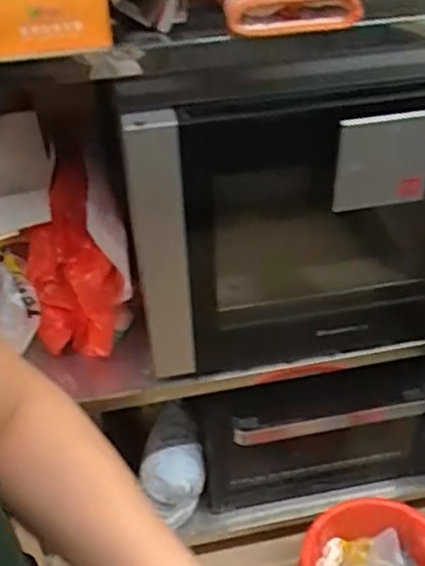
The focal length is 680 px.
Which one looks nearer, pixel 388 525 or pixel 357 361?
pixel 357 361

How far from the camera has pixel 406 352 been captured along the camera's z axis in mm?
1173

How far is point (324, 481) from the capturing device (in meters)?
1.46

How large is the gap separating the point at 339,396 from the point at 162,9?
73.6 centimetres

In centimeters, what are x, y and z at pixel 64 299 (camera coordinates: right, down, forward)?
(-23.0, 2.6, 105.8)

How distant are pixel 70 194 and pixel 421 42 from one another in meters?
0.53

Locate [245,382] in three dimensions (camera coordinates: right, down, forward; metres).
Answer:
(0.054, 0.166, 1.120)

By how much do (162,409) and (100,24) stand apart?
87.1 cm

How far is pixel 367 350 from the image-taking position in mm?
1134

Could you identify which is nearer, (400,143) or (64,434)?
(64,434)

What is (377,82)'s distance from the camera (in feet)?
2.74

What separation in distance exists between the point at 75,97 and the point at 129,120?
33.2 cm

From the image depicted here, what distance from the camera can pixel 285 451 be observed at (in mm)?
1386

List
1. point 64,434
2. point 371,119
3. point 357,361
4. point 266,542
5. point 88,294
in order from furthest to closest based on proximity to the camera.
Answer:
point 266,542
point 357,361
point 88,294
point 371,119
point 64,434

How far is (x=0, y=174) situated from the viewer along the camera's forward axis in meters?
1.12

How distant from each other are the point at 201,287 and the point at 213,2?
1.423ft

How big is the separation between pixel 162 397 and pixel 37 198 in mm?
371

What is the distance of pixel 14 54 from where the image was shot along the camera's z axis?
2.318 ft

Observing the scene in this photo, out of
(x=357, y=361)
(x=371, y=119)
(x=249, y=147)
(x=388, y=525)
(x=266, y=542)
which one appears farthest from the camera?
(x=266, y=542)

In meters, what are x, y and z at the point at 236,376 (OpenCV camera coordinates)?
(0.039, 0.154, 1.103)

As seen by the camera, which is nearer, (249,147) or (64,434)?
(64,434)

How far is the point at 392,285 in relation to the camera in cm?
111.4

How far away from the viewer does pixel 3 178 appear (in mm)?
1121
